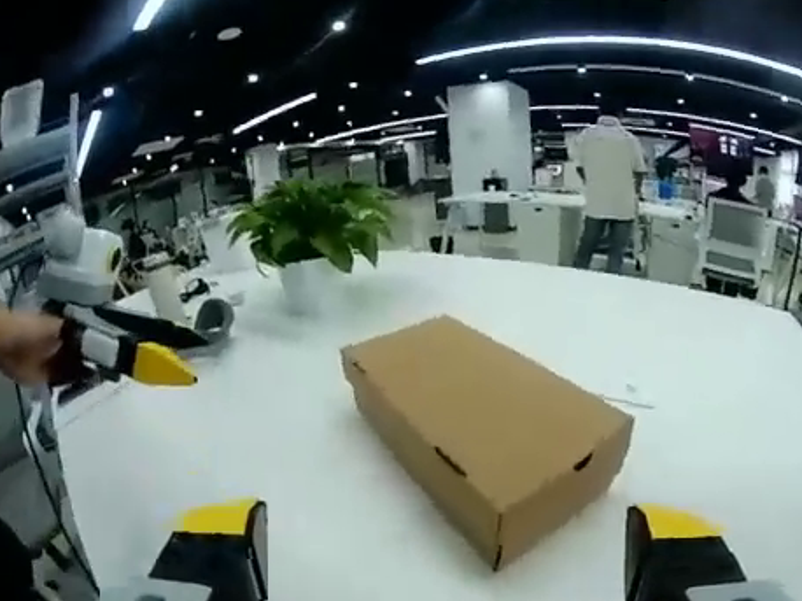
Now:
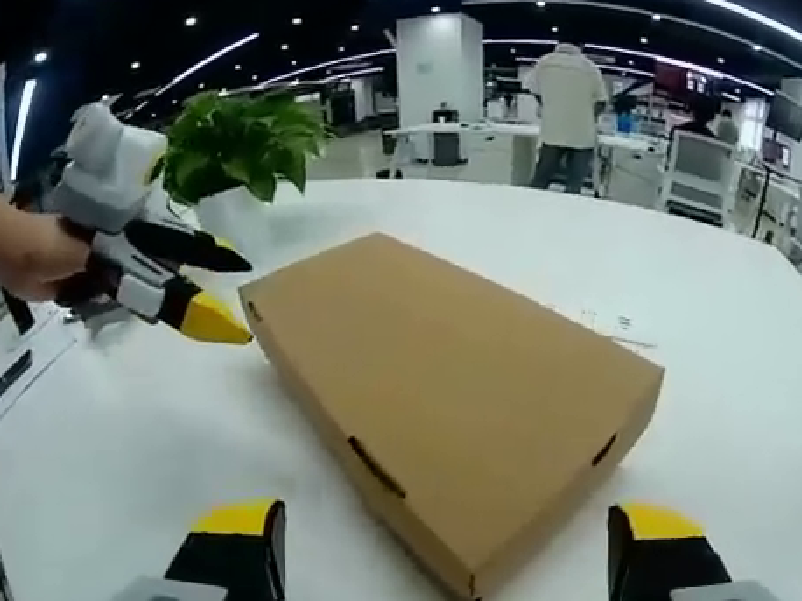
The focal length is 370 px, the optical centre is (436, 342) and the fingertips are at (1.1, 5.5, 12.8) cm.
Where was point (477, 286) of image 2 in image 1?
[509, 357]
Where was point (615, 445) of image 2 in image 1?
[594, 463]
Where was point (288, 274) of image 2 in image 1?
[379, 342]
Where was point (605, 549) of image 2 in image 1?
[620, 546]
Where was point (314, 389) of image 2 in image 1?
[406, 417]
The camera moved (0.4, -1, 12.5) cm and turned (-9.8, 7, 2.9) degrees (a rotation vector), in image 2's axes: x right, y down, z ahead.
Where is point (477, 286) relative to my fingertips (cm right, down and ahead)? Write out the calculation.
In image 1: (509, 357)
Lens distortion: too large to triangulate
Estimated depth ≈ 26.2 cm
Right of the camera = (x - centre x) * depth / focal length = (477 - 436) * 26.2 / 370 = 2.9 cm
Down from the camera = (y - centre y) * depth / focal length = (286 - 342) * 26.2 / 370 = -4.0 cm
From the fingertips = (right, down, depth) - fingertips = (2.9, -4.0, 26.2) - (1.1, 5.5, 12.8) = (1.8, -9.5, 13.4) cm
Between the fingers? no
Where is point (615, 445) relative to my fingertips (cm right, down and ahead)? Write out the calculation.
In image 1: (594, 463)
Lens distortion: noticeable, but triangulation still works here
With the camera's turn undone = (594, 463) rotated by (9.8, -7, -2.9) degrees = (542, 386)
Shift in x = 542 - 615 = -73 px
Pixels from centre = 542 - 436 = 106 px
Depth = (focal length * move right - pixels from centre * move ahead) / shift = (370 * 0.4 - 106 * 12.5) / (-73) = (148 - 1325) / (-73) = -1177 / (-73) = 16.1 cm
Right of the camera ≈ 8.8 cm
Down from the camera ≈ 5.1 cm
From the fingertips = (right, down, depth) - fingertips = (8.8, 5.1, 16.1) - (1.1, 5.5, 12.8) = (7.7, -0.4, 3.3) cm
Between the fingers? no
